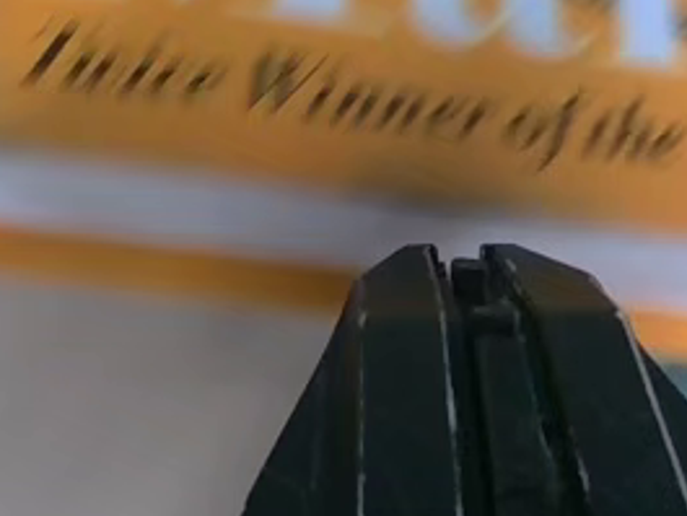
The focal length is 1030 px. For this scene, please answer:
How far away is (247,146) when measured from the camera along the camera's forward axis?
0.10 metres

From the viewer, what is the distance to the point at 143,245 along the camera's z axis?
0.12 meters

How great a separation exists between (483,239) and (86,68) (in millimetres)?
46

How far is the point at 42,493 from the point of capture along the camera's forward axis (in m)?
0.13

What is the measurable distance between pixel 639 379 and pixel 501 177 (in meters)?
0.04

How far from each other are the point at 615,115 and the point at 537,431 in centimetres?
5.2

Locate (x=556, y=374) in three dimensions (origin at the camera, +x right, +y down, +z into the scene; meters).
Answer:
(0.014, 0.008, 0.071)

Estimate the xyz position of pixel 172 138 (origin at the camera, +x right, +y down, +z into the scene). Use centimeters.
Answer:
(-1.7, -1.2, 10.4)

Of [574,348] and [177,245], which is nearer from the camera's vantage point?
[574,348]

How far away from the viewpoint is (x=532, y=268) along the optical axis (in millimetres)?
92

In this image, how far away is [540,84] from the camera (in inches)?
4.37

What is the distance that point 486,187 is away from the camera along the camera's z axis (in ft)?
0.35

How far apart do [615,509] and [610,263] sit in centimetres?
5.7

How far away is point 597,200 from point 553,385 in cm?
4.1

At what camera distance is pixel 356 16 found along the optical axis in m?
0.11

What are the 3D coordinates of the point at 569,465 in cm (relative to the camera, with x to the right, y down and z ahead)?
(1.4, 1.3, 6.6)

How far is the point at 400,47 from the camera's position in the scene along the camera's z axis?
0.11 meters

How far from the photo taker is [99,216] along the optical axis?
0.377 feet

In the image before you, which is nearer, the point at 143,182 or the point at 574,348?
the point at 574,348

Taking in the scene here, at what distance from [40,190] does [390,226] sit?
1.49 inches
